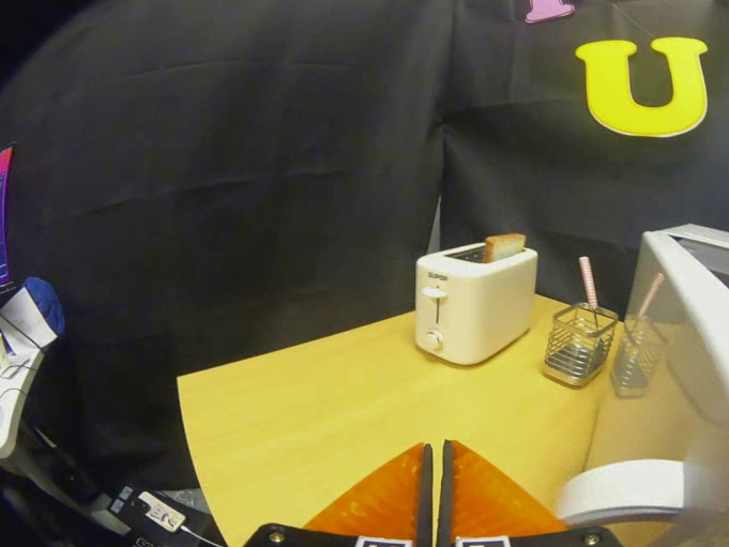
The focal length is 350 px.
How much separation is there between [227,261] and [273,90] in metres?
0.460

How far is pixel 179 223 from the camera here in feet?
2.263

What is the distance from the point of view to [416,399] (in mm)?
418

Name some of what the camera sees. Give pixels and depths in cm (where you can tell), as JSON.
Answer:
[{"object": "wooden table", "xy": [306, 413], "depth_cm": 39.8}, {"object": "white plate", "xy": [622, 488]}, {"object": "white toaster", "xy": [472, 304], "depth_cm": 43.9}, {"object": "wire basket", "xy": [579, 342]}]

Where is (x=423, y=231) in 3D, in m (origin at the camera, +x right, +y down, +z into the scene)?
(0.160, -0.135, 0.962)

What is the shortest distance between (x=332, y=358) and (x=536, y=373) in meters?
0.316

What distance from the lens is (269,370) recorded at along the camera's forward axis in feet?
1.638

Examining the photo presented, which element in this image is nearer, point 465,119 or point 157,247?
point 157,247

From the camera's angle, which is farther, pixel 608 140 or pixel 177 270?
pixel 177 270

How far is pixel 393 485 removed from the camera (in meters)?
0.097

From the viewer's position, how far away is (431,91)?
2.799ft

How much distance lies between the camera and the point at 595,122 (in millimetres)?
569

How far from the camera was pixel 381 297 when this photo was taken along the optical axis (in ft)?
3.132

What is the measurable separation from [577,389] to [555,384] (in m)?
0.034

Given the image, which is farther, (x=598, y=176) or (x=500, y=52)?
(x=500, y=52)

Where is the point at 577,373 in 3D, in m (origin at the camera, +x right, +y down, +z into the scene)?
(0.282, 0.152, 0.390)

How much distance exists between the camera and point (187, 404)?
1.370 feet

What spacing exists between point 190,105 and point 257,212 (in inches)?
13.63
